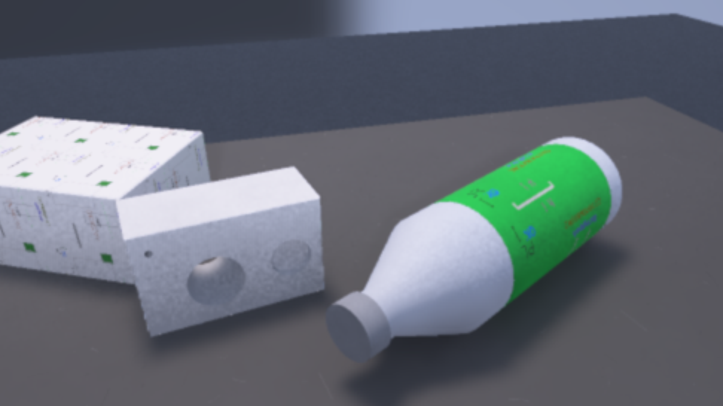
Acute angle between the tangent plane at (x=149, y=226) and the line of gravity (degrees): 88
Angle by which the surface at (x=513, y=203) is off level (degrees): 23
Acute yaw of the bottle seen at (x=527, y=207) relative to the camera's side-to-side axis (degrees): 45
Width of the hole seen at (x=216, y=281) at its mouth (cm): 3.1
